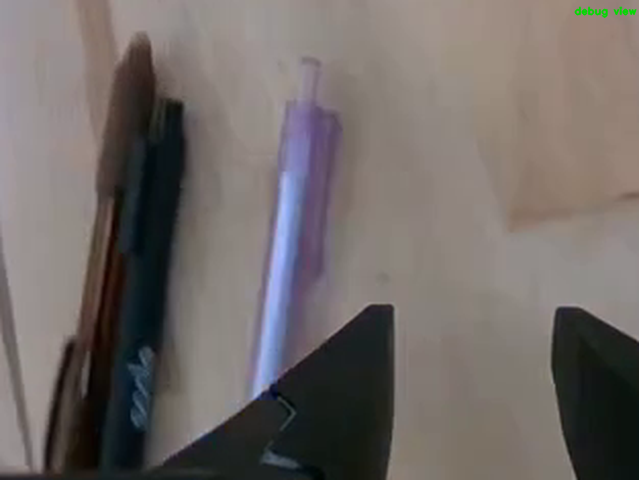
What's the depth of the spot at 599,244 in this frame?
0.149 metres or so.
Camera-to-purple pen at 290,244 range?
Around 0.169 metres.
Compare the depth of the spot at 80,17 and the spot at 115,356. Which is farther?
The spot at 80,17 is further.
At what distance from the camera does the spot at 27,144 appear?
Estimated at 0.198 metres.
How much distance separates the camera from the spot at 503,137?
Somewhere near 0.160 metres.
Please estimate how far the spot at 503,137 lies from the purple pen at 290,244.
Approximately 0.060 metres.
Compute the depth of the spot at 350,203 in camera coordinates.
Looks like 0.169 metres.
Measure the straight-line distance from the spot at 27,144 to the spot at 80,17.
It's about 0.040 metres.
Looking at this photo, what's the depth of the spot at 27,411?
It's 0.183 metres away.
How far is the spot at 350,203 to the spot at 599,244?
Best guess: 0.062 metres.
